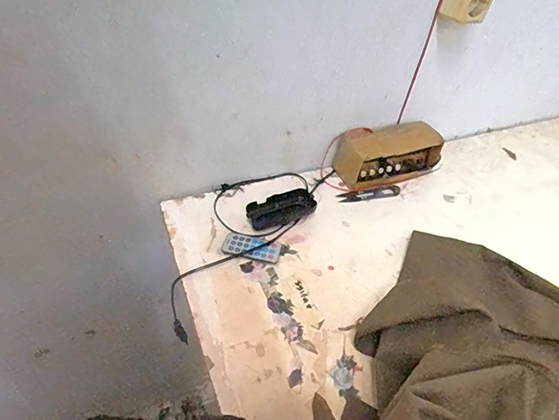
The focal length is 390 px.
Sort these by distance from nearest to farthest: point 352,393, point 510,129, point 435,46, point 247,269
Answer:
point 352,393
point 247,269
point 435,46
point 510,129

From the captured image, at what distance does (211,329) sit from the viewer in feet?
1.58

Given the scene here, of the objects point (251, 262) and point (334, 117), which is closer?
point (251, 262)

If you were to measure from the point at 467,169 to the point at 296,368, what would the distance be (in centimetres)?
51.7

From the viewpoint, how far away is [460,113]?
78.0 cm

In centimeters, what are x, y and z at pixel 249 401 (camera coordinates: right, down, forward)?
(-3.3, 21.0, 42.6)

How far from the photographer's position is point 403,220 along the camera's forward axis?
0.64 metres

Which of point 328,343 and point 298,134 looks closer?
point 328,343

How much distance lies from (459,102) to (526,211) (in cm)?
24.4

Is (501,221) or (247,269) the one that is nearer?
(247,269)

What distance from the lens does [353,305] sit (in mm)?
526

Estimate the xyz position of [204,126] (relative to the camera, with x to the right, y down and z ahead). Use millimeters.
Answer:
(-113, -126, 585)

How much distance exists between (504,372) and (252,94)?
0.46 m

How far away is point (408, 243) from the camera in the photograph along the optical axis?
0.60 metres

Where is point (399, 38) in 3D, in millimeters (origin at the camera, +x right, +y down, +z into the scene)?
(188, -268, 606)

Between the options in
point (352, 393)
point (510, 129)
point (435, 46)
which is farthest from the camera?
point (510, 129)

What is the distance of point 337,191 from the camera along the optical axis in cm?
67.5

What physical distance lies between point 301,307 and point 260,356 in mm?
85

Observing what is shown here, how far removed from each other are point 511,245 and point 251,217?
0.42 metres

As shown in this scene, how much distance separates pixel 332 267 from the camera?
1.846 ft

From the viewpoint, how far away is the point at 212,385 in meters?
0.43

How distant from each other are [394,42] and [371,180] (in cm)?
22.9

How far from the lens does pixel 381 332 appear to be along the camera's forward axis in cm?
45.5
